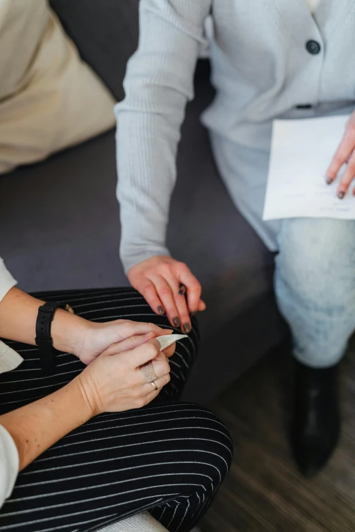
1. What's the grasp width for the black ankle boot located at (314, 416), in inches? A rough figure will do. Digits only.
3
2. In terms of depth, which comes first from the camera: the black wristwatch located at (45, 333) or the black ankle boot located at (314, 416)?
black wristwatch
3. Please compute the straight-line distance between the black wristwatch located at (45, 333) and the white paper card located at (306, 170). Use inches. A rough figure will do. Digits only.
18
